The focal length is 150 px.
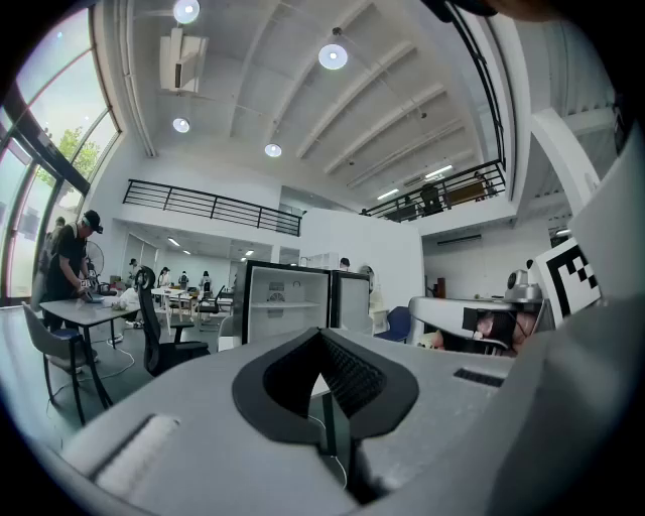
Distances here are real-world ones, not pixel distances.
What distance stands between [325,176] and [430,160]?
435.8cm

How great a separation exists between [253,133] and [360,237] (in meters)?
4.695

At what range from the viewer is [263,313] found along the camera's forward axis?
0.752 meters

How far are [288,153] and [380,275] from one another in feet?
17.289

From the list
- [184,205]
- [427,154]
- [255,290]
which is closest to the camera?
[255,290]

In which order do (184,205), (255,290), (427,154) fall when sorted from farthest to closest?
(427,154) > (184,205) > (255,290)

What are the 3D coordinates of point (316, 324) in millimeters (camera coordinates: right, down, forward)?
(-29, 366, 779)

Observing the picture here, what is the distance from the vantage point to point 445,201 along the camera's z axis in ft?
10.113

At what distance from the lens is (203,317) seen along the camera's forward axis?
3.004 m

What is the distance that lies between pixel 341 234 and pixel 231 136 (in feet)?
15.853

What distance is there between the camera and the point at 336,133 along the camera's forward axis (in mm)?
4129

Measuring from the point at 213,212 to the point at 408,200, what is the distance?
543.4 centimetres

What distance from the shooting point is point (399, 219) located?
3765mm

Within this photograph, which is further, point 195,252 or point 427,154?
point 427,154

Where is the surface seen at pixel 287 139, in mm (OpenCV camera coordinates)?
(-1162, -3928, 4315)

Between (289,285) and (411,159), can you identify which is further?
(411,159)

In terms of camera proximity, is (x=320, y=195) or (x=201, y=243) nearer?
(x=201, y=243)

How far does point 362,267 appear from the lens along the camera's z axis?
284.6cm

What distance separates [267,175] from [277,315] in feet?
16.791

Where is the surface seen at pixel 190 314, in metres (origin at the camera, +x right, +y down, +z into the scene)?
(-3.293, 1.477, 2.975)

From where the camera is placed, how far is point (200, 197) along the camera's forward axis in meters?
3.413

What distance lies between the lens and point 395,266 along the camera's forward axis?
2.350m

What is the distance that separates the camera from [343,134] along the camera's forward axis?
13.642ft
